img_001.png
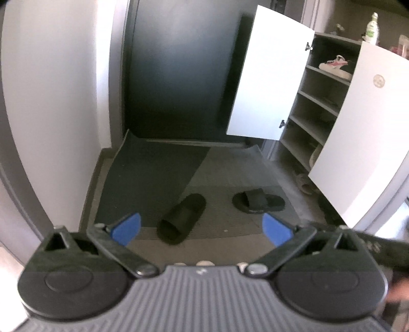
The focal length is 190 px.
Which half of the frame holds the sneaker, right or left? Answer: right
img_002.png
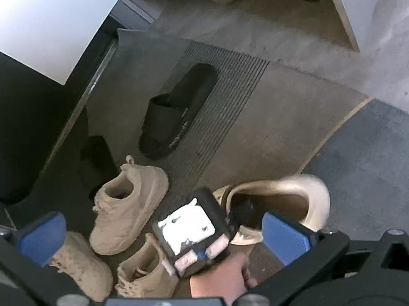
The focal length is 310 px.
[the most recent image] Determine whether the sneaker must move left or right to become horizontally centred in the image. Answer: right
